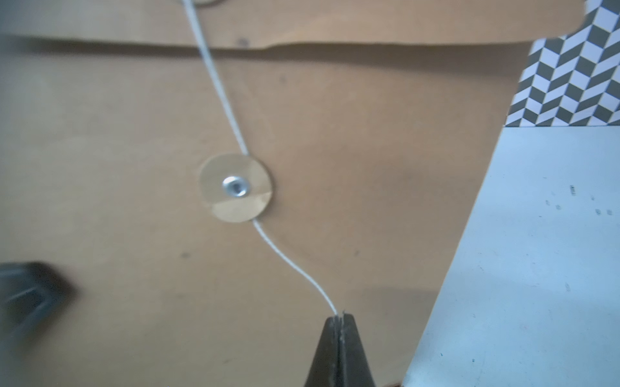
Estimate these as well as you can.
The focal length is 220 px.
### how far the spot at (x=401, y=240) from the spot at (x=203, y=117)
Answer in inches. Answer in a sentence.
That's roughly 3.6 in.

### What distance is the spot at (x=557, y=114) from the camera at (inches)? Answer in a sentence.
I'd estimate 15.5 in.

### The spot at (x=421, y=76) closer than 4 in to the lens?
Yep

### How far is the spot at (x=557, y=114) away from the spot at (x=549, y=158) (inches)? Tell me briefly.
Best guess: 3.5 in.

